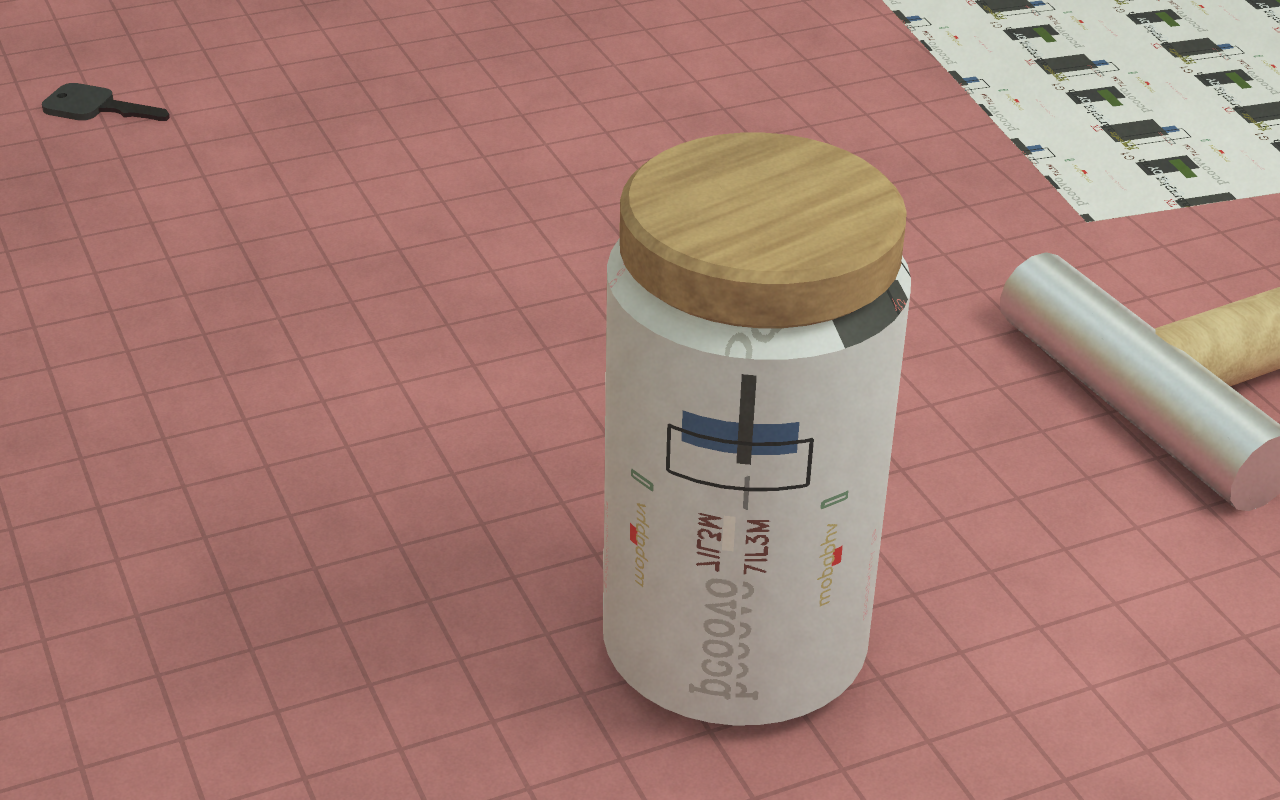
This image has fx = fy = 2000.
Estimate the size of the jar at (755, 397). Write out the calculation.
Actual size ≈ 14.8 cm
Edge pixels: (748, 724), (762, 133)
Size in pixels = √((762 - 748)² + (724 - 133)²) = 591 px
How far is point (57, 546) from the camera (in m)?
0.566
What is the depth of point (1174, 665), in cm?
53.6
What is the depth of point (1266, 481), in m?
0.585
